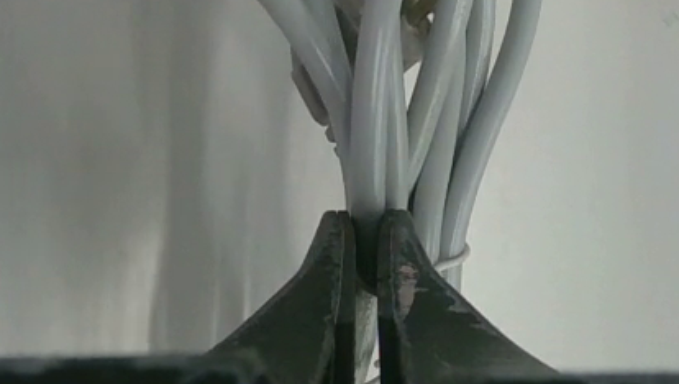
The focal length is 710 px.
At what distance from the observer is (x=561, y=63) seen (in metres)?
0.261

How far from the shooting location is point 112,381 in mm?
36

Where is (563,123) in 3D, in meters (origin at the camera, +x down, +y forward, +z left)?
(-0.026, 0.265, -0.086)

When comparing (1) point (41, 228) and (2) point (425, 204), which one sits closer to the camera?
(2) point (425, 204)

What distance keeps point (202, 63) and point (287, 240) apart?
5.7 cm

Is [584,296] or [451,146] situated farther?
[584,296]

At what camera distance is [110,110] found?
0.181 m

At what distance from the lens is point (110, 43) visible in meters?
0.178

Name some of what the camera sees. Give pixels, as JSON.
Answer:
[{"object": "grey cable", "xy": [397, 51]}]

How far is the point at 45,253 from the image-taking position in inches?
7.00

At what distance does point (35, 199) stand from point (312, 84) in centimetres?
7.7

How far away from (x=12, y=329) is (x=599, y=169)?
0.699 feet

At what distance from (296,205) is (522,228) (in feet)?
0.309

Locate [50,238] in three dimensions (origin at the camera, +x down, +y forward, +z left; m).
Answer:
(0.011, 0.178, 0.070)

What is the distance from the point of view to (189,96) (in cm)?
19.0

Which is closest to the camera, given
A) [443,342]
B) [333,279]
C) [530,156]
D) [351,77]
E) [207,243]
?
[443,342]

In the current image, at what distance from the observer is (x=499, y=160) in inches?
9.84

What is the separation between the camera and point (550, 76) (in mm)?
258
